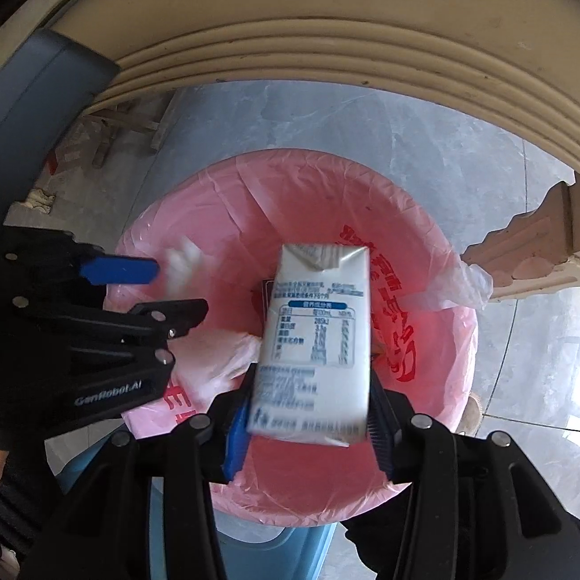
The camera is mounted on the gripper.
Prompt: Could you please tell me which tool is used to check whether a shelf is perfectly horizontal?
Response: A spirit level

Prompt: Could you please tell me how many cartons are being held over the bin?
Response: One

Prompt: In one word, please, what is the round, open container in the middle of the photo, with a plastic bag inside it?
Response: Bin

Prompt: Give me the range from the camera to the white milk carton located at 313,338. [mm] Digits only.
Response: 95

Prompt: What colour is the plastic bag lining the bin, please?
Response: Pink

